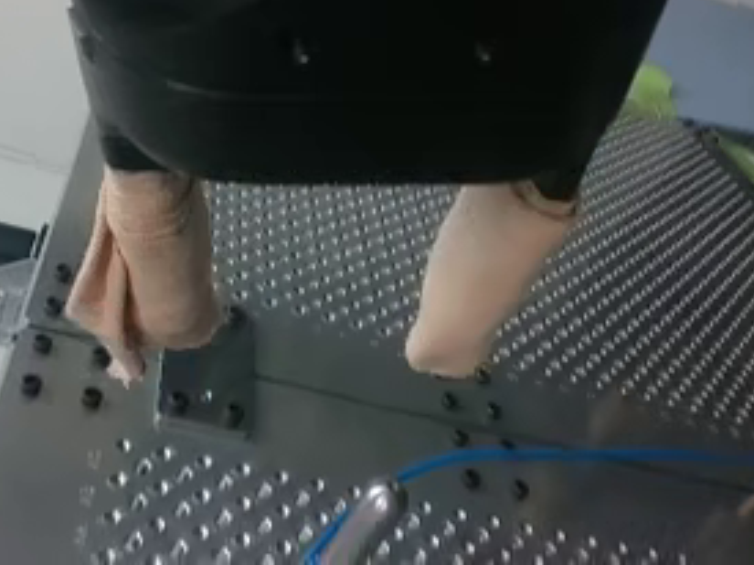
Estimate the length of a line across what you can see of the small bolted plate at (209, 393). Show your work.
Actual size ≈ 5.2 cm
Edges: (163, 365), (254, 371)
Size in pixels = sqrt((254 - 163)^2 + (371 - 365)^2) = 91 px
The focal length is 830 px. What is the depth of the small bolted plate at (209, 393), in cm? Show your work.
Distance = focal length * actual size / size in pixels = 830 * 5.2 / 91 = 47.4 cm
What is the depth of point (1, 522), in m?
0.348
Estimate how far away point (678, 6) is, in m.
1.533
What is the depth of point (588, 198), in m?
0.843
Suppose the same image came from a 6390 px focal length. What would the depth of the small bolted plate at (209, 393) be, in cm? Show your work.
Distance = focal length * actual size / size in pixels = 6390 * 5.2 / 91 = 365.1 cm
